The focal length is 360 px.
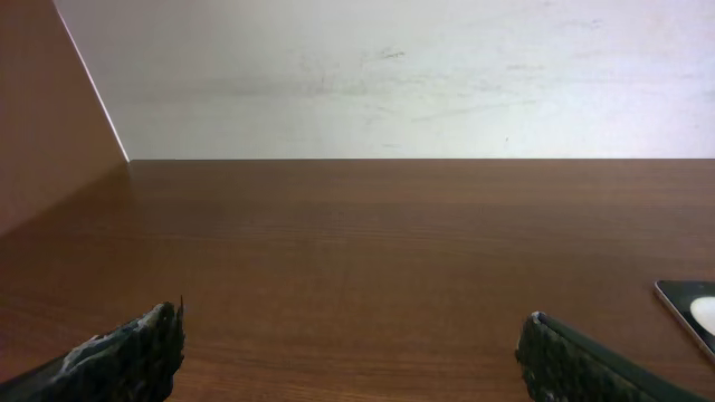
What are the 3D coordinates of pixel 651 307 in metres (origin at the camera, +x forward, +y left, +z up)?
(0.312, -0.255, -0.092)

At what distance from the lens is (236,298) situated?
1.163 ft

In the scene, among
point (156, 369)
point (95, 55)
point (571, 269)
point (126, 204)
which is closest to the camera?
point (156, 369)

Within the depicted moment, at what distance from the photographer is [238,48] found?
0.565m

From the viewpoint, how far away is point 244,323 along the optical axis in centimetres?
32.5

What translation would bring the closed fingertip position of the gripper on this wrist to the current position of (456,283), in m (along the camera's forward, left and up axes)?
(0.259, -0.097, -0.046)

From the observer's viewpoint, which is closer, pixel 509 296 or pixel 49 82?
pixel 509 296

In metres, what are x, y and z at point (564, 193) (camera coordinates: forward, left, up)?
(0.489, -0.280, 0.011)

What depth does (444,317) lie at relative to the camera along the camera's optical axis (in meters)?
0.317

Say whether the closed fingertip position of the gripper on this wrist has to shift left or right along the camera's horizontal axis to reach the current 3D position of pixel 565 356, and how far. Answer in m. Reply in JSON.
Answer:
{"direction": "right", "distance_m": 0.047}

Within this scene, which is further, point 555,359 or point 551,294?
point 551,294

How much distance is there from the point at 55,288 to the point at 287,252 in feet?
0.814

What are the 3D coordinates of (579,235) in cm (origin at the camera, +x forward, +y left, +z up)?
(40.9, -25.1, -3.8)

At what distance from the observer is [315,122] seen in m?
0.610

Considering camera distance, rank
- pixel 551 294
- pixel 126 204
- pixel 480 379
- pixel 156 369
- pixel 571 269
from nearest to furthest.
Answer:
pixel 156 369 → pixel 480 379 → pixel 551 294 → pixel 571 269 → pixel 126 204

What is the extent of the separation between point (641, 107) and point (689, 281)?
312 mm

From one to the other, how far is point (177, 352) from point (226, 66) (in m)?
0.577

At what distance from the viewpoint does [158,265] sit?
16.04 inches

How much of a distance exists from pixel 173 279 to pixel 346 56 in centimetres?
39.1

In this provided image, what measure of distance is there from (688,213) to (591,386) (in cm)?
50.0

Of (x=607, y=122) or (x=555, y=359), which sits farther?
(x=607, y=122)

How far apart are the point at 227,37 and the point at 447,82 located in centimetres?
34.7

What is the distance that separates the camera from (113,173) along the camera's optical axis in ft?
2.140

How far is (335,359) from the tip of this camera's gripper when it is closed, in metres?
0.214

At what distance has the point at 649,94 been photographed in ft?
1.700

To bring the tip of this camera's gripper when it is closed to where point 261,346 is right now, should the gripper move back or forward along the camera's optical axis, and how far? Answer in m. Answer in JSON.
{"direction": "forward", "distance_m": 0.207}

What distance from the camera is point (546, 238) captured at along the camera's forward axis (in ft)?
1.333
